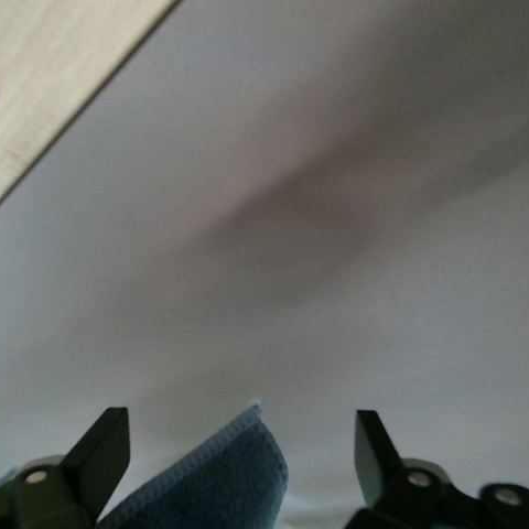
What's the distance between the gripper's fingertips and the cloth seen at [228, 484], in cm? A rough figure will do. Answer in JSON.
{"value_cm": 2}
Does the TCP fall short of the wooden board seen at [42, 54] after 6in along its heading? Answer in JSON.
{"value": false}
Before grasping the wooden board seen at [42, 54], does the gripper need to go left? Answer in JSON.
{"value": true}
